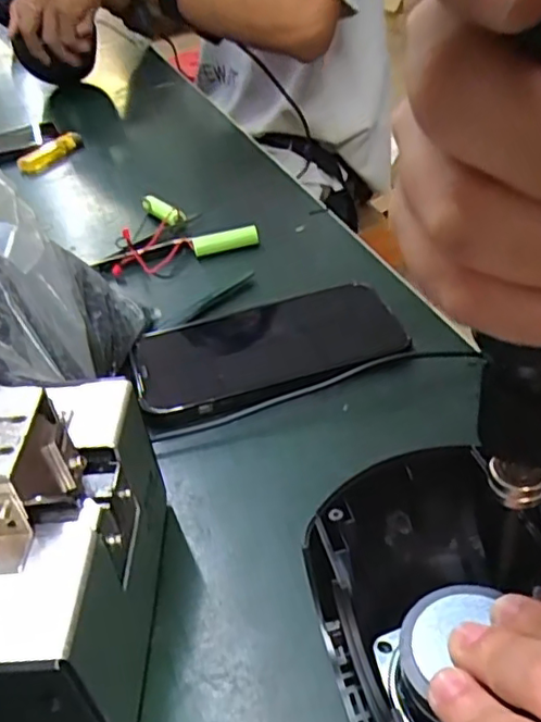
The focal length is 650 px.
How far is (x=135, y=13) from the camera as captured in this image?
3.241 ft

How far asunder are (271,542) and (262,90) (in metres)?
0.738

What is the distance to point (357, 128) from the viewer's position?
93.3 centimetres

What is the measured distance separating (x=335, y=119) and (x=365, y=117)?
5.0cm

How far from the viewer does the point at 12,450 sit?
0.205 metres

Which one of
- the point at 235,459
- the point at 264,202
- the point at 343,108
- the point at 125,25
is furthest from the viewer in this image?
the point at 125,25

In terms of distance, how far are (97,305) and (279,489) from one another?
0.154 m

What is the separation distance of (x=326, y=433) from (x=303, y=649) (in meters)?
0.124

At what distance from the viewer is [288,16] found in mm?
697

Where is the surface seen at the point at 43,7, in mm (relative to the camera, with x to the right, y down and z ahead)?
(-269, -419, 823)

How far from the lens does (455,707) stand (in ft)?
0.539

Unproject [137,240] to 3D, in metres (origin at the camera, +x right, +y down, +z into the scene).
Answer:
(-0.106, -0.095, 0.533)

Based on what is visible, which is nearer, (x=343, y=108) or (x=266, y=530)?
(x=266, y=530)

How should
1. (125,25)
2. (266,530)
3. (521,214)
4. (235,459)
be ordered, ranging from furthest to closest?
(125,25) → (235,459) → (266,530) → (521,214)

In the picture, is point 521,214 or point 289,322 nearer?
point 521,214

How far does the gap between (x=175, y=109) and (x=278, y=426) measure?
2.199 ft

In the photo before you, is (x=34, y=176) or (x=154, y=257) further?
(x=34, y=176)

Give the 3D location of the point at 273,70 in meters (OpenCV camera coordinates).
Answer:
(0.004, -0.366, 0.858)

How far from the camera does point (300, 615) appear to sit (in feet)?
0.848

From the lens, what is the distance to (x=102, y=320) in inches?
14.96

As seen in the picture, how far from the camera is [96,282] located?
1.285 ft

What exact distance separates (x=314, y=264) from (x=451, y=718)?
0.356 meters

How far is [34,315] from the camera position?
0.288 m
